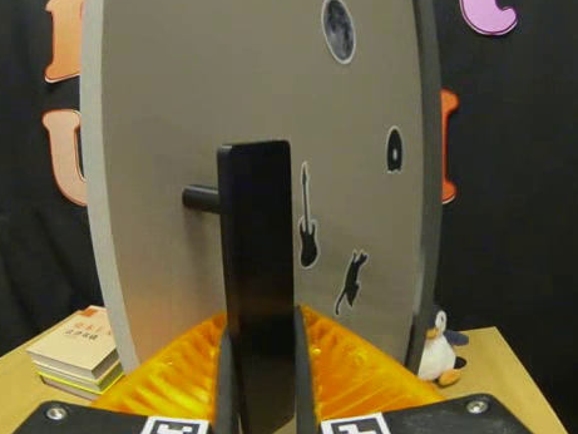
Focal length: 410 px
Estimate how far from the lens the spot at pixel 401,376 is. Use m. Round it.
0.10m
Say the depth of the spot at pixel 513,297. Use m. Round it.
0.88m
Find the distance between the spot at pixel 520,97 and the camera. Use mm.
777mm
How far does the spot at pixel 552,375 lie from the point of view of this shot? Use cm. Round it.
91cm
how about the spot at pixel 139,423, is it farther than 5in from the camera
no
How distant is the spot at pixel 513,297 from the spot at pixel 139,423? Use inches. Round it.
40in
